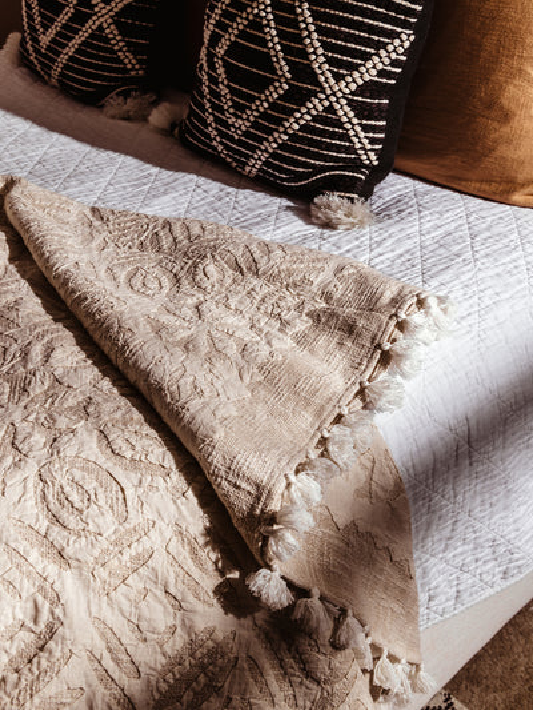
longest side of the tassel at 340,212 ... 7.5 centimetres
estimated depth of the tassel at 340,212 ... 115.9 centimetres
